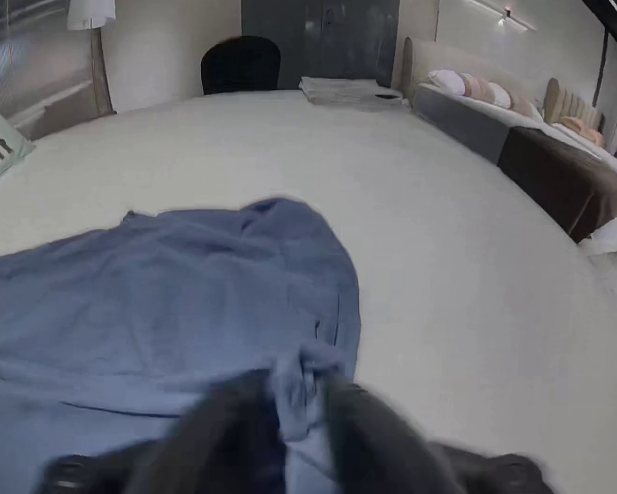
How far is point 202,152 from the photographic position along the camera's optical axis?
416 mm

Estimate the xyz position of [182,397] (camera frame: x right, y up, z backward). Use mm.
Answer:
(-70, -83, -122)

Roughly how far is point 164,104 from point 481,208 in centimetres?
106.5

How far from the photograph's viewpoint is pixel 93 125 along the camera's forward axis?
73.9 cm

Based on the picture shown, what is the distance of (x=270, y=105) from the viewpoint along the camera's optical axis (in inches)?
27.52

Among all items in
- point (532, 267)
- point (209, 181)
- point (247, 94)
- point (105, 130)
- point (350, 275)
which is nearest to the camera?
point (350, 275)

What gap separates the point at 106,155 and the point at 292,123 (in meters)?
0.414

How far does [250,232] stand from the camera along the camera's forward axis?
0.236 metres

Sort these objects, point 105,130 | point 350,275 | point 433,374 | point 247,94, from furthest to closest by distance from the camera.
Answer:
1. point 247,94
2. point 105,130
3. point 350,275
4. point 433,374

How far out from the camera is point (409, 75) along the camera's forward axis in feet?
6.920

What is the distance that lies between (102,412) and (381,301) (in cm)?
20.7

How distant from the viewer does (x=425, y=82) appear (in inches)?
81.78

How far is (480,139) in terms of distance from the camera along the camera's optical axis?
142.2 cm

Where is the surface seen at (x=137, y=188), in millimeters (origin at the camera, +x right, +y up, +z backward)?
(-240, 84, -322)

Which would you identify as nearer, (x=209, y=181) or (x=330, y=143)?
(x=209, y=181)

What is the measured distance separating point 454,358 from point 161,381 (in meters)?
0.190

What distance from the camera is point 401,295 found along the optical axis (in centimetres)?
20.3

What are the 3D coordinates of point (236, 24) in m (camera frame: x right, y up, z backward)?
(-0.602, 1.951, -1.758)

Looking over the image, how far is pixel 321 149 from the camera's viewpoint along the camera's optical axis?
0.429m

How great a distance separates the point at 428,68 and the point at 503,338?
2710mm

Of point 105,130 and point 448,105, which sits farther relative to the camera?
point 448,105

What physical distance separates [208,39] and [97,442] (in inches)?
105.05

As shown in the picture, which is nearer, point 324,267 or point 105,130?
point 324,267
